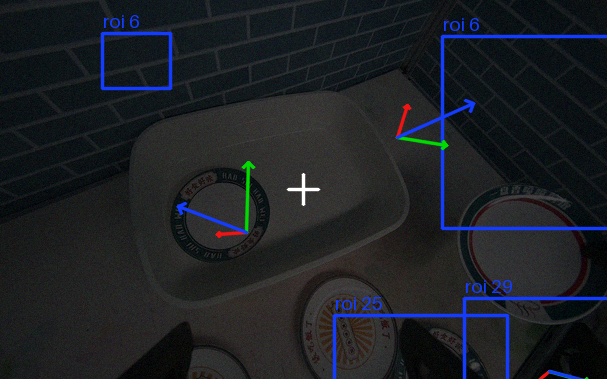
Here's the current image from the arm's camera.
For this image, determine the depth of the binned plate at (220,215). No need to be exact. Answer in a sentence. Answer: It's 42 cm away.
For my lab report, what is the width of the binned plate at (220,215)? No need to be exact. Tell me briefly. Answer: Maybe 18 cm.
